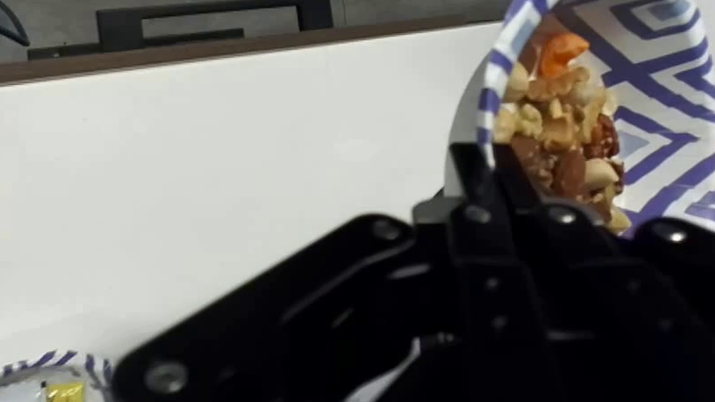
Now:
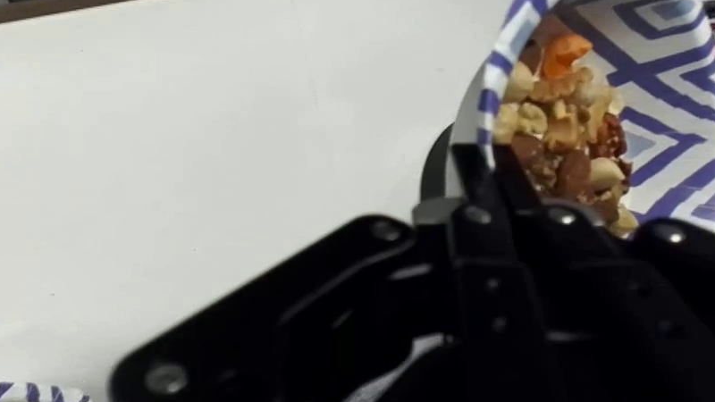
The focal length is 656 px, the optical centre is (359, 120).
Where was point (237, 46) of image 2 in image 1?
[276, 104]
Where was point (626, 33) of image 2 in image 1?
moved
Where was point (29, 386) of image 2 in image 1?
[88, 356]
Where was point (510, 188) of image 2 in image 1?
on the gripper
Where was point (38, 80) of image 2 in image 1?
[122, 121]
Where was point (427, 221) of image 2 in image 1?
on the gripper
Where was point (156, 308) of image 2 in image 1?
[188, 308]
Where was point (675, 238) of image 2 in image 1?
on the gripper
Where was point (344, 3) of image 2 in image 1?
[369, 74]
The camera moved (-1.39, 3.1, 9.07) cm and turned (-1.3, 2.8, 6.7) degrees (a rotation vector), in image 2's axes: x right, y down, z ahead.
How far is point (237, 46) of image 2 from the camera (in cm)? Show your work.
Same point in image 1: (276, 104)
Lens distortion: small
Corrected for the turn = (276, 104) rotated by (1.3, -2.8, -6.7) degrees = (241, 101)
Parallax in y = 101 − 46 = 55 px
Pixels from centre = 101 − 120 = -19 px
Depth = (focal length × move down − pixels from centre × move ahead) / parallax = (656 × 3.1 − (-19) × 9.07) / 55 = (2033.6 − (-172.33)) / 55 = 2205.93 / 55 = 40.1 cm
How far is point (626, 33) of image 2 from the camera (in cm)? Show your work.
Same point in image 1: it moved, so can't triangulate
Depth by eye ≈ 20.5 cm
